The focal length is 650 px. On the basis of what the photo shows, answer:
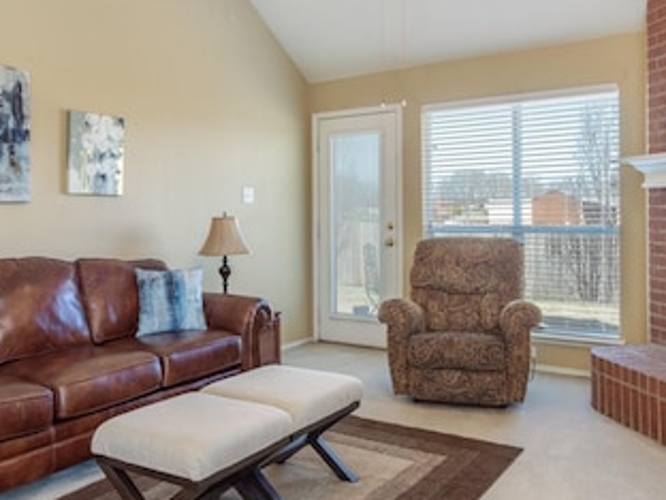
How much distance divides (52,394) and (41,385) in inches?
2.8

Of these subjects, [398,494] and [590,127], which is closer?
[398,494]

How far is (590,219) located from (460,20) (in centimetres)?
173

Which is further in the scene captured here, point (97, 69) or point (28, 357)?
point (97, 69)

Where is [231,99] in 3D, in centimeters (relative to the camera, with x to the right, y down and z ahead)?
(-81, -120, 504)

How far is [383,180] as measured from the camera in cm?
556

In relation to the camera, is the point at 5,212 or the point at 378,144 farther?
the point at 378,144

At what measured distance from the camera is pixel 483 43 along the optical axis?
193 inches

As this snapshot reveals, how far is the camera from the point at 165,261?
4.49 metres

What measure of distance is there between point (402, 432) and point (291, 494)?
93cm

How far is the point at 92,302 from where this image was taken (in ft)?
12.0

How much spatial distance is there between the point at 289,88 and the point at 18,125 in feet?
8.63

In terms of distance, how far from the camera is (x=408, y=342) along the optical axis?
4.07m

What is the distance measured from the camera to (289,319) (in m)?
5.70

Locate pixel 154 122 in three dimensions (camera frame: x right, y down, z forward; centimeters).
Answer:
(-124, -89, 440)

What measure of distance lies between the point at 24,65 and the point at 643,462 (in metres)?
3.82

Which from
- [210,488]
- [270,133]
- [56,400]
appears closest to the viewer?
[210,488]

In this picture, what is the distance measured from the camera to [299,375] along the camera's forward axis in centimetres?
284

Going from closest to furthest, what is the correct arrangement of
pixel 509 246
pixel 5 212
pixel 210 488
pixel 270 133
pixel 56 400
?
pixel 210 488, pixel 56 400, pixel 5 212, pixel 509 246, pixel 270 133

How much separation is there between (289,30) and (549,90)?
7.06 feet

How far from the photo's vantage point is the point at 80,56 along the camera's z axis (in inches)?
153

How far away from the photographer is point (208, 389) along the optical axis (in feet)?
8.86

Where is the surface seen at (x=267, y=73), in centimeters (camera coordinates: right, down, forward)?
(-56, -150, 540)
